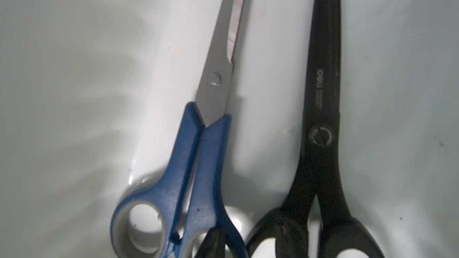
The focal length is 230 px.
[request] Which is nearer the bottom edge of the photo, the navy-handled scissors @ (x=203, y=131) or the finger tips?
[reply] the finger tips
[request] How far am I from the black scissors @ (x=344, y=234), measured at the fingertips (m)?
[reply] 0.042 metres
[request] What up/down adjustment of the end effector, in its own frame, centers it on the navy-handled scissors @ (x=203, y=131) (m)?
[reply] up by 0.034 metres
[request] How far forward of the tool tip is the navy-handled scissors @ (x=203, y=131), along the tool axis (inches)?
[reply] 0.9 inches
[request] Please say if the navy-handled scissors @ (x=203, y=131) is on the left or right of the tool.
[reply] left
